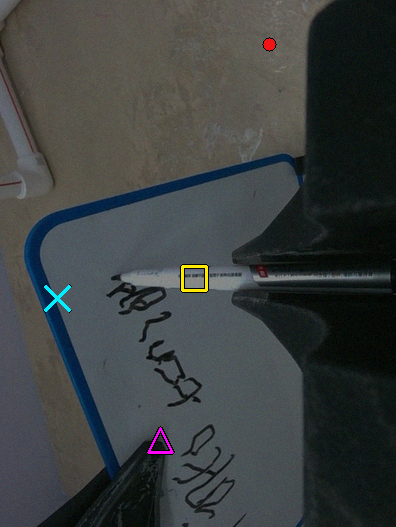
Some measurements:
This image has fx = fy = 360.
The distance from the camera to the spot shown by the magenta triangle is 20.2 cm.
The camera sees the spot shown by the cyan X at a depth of 16.6 cm.
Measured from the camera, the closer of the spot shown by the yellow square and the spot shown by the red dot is the spot shown by the yellow square.
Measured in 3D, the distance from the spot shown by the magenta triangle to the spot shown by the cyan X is 10.2 cm.
